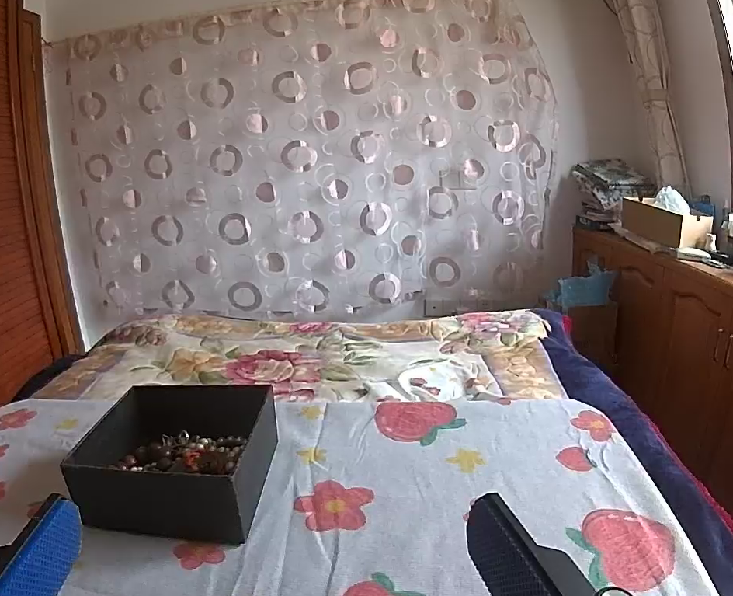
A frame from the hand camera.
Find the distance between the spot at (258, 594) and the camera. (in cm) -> Its depth is about 23.0 centimeters.
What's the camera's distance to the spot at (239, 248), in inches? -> It's roughly 84.7 inches from the lens.
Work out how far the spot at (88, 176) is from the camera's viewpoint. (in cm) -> I'd say 200.8 centimeters.
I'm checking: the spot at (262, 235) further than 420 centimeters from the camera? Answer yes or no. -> No
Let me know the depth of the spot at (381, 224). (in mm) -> 2158 millimeters or so.
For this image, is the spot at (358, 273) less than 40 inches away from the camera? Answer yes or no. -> No
